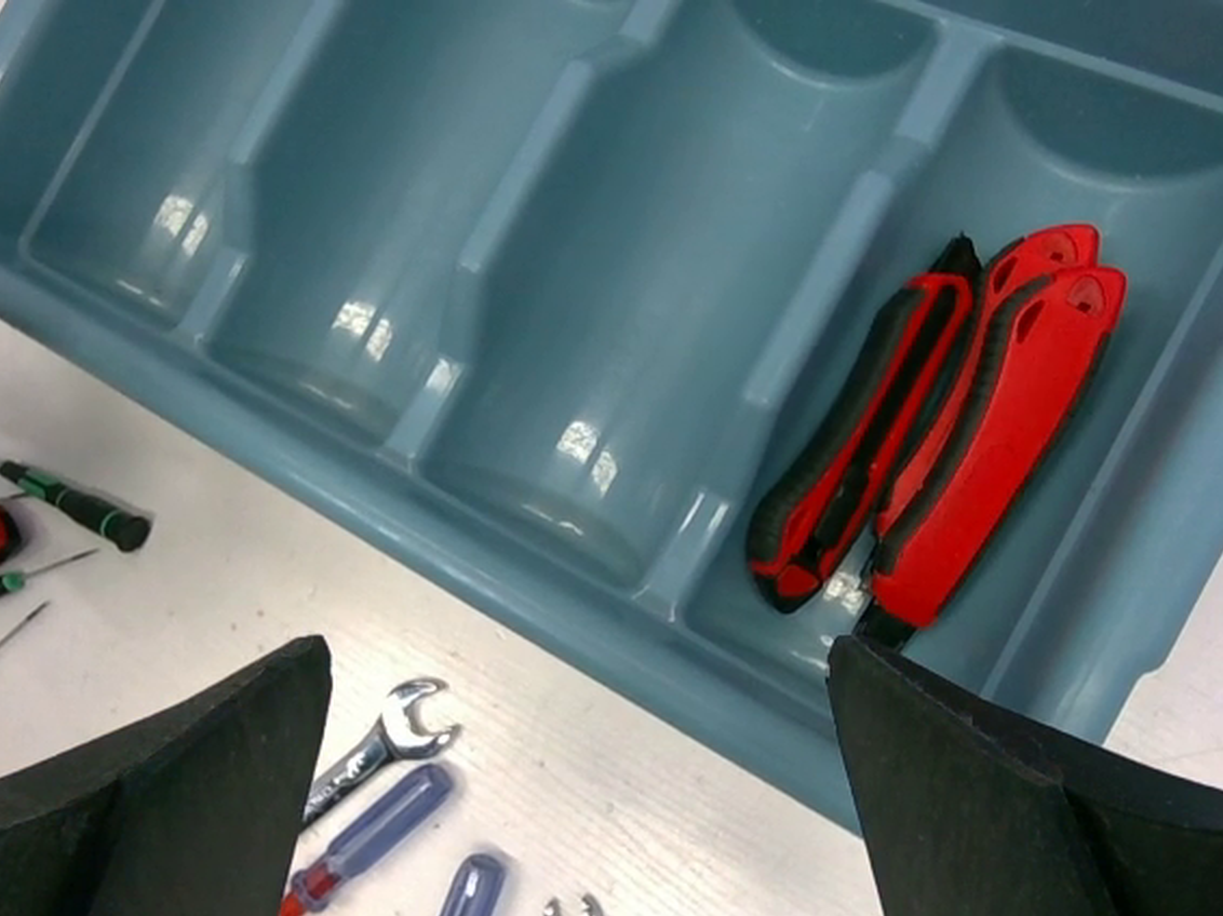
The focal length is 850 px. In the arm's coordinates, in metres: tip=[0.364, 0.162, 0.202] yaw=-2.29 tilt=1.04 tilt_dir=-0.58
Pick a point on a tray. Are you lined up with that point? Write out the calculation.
Tray: pixel (519, 279)
Going straight down, the gripper lands at: (669, 668)
Error right in the image ≈ -0.061 m
Error up in the image ≈ 0.154 m
Image right, in the arm's axes = (cos(yaw), sin(yaw)) = (cos(-2.29), sin(-2.29)) = (-0.659, -0.752)
Image up, in the arm's axes = (-sin(yaw), cos(yaw)) = (0.752, -0.659)
Move = error right × image right + error up × image up = -0.061 × (-0.659, -0.752) + 0.154 × (0.752, -0.659) = (0.156, -0.056) m
Target = tip + move = (0.364, 0.162) + (0.156, -0.056) = (0.520, 0.106) m
Distance to move = √(0.156² + (-0.056)²) = 0.166 m
Lined up (within 0.02 m)? 0.166 ≥ 0.02, so no
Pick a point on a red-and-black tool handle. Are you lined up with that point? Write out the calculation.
Red-and-black tool handle: pixel (807, 523)
Going straight down, the gripper lands at: (669, 668)
Error right in the image ≈ 0.045 m
Error up in the image ≈ 0.054 m
Image right, in the arm's axes = (cos(yaw), sin(yaw)) = (cos(-2.29), sin(-2.29)) = (-0.659, -0.752)
Image up, in the arm's axes = (-sin(yaw), cos(yaw)) = (0.752, -0.659)
Move = error right × image right + error up × image up = 0.045 × (-0.659, -0.752) + 0.054 × (0.752, -0.659) = (0.011, -0.069) m
Target = tip + move = (0.364, 0.162) + (0.011, -0.069) = (0.375, 0.093) m
Distance to move = √(0.011² + (-0.069)²) = 0.070 m
Lined up (within 0.02 m)? 0.070 ≥ 0.02, so no
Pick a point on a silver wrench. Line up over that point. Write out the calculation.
Silver wrench: pixel (394, 739)
Going straight down, the gripper lands at: (669, 668)
Error right in the image ≈ -0.136 m
Error up in the image ≈ -0.029 m
Image right, in the arm's axes = (cos(yaw), sin(yaw)) = (cos(-2.29), sin(-2.29)) = (-0.659, -0.752)
Image up, in the arm's axes = (-sin(yaw), cos(yaw)) = (0.752, -0.659)
Move = error right × image right + error up × image up = -0.136 × (-0.659, -0.752) + (-0.029) × (0.752, -0.659) = (0.068, 0.121) m
Target = tip + move = (0.364, 0.162) + (0.068, 0.121) = (0.432, 0.283) m
Distance to move = √(0.068² + 0.121²) = 0.139 m
Already lined up (within 0.02 m)? 0.139 ≥ 0.02, so no
